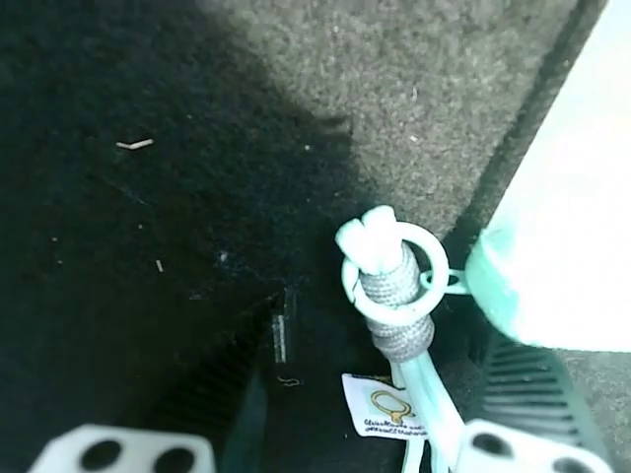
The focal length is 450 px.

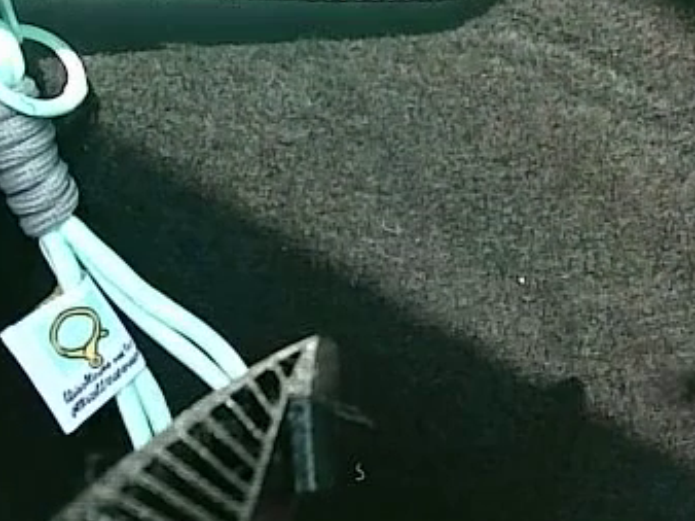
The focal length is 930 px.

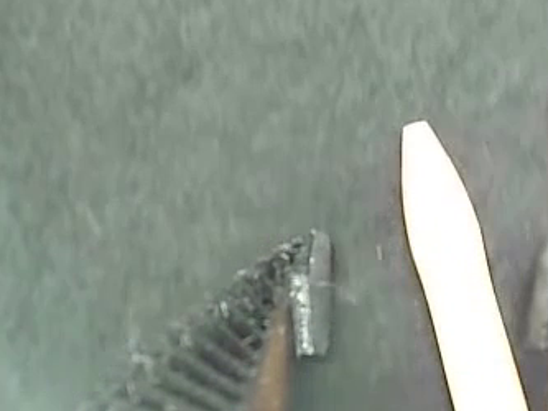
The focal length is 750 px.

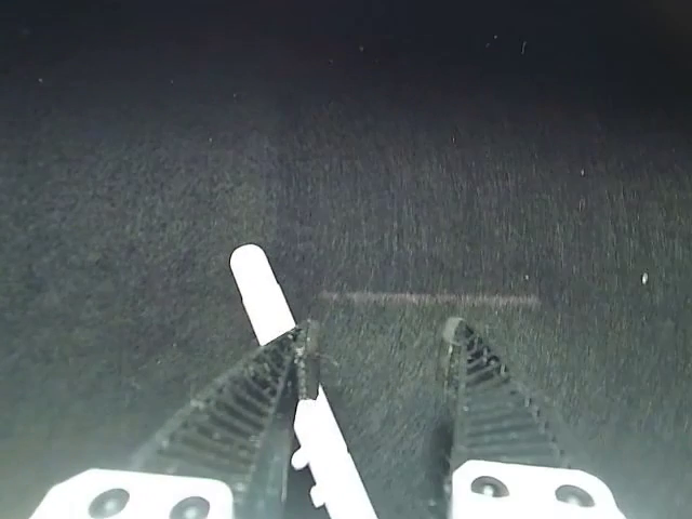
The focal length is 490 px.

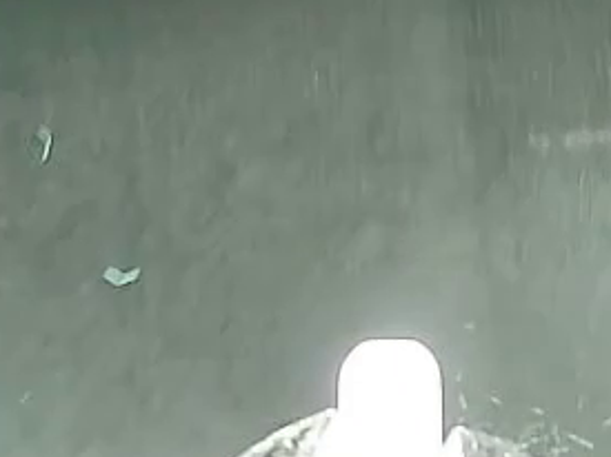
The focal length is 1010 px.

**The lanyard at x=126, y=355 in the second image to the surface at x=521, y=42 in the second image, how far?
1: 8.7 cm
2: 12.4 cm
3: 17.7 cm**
2

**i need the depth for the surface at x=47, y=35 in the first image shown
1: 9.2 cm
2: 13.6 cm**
1

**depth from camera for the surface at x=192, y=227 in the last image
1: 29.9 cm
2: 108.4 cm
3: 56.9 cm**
1

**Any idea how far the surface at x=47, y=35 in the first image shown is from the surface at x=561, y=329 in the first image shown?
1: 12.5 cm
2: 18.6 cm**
1

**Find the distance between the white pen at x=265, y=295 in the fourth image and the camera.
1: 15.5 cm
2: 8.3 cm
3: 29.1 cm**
1

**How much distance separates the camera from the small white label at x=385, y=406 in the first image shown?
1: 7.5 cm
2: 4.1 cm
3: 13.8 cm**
3

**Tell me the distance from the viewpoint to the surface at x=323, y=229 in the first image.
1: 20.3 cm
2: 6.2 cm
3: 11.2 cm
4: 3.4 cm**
3

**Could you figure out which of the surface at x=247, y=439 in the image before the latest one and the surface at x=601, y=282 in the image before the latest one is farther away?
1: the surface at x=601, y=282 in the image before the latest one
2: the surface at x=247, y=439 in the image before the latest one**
1

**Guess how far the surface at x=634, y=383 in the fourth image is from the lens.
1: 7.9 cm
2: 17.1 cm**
2

